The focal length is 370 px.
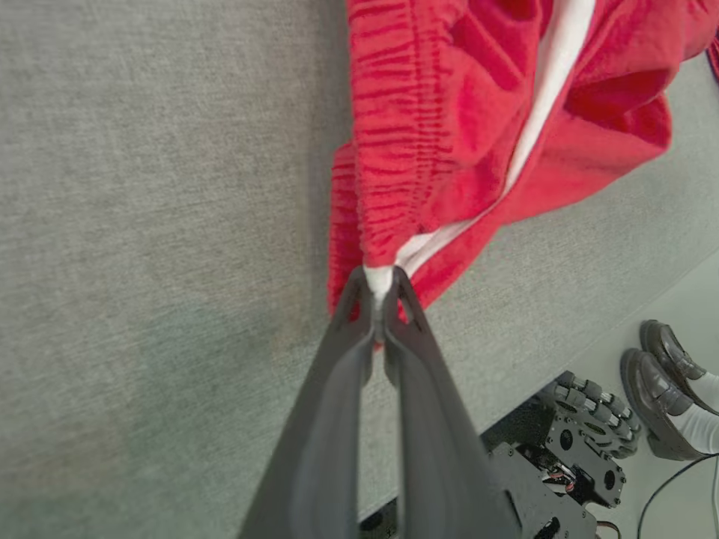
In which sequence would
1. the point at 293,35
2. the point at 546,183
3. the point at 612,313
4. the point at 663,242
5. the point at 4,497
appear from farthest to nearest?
1. the point at 663,242
2. the point at 612,313
3. the point at 546,183
4. the point at 293,35
5. the point at 4,497

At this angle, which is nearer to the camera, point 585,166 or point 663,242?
point 585,166

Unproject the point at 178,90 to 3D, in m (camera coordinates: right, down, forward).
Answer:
(-0.057, -0.057, 0.113)

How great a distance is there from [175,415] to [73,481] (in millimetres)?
30

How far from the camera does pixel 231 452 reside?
0.389 feet

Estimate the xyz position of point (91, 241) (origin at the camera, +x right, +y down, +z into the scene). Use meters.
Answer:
(-0.075, -0.008, 0.102)

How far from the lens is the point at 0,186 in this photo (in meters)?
0.093

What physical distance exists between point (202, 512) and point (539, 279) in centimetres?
17.4

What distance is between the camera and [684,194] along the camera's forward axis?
0.892ft

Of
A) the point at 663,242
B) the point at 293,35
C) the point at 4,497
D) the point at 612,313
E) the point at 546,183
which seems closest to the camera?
the point at 4,497

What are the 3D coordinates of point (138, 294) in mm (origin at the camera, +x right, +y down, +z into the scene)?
(-64, 7, 107)

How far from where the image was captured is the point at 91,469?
102 mm

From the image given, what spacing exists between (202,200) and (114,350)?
0.050 metres

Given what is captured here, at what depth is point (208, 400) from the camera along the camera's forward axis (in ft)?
0.378

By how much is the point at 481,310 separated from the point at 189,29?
0.157m

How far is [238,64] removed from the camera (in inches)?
4.81

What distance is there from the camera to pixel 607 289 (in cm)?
21.4

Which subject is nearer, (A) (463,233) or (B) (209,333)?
(B) (209,333)

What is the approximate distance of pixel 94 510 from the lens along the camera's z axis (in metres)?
0.102

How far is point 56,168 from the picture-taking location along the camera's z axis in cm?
9.9

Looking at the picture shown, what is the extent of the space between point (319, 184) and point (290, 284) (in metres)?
0.038

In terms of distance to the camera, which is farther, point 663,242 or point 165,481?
point 663,242

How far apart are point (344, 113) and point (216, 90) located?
4.6 cm
